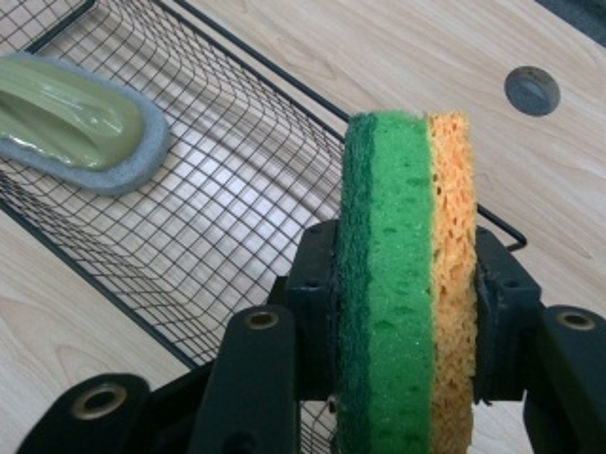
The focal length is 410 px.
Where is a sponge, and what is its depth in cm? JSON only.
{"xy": [406, 233], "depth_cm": 7.6}
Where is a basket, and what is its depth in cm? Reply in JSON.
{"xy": [180, 246], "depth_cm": 29.0}
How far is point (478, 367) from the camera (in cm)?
7.6
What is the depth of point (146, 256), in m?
0.29
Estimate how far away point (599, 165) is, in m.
0.33
